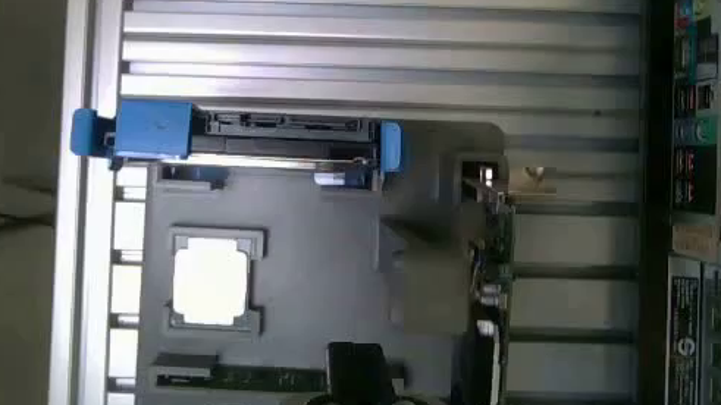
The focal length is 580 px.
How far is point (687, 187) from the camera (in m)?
0.323
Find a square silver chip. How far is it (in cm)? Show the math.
Location: (209, 279)
Edges: (215, 325), (218, 227)
Apparent size = √((218 − 215)² + (325 − 227)²) = 98 px
True size ≈ 5.7 cm
Distance = focal length × true size ÷ apparent size = 580 × 5.7 ÷ 98 = 33.7 cm
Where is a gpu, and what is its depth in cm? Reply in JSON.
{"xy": [494, 270], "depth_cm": 28.7}
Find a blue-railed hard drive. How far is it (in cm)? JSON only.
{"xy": [259, 134], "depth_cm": 20.8}
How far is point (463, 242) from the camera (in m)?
0.348
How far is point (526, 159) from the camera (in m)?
0.360
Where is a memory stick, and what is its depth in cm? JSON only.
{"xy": [266, 376], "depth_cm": 33.8}
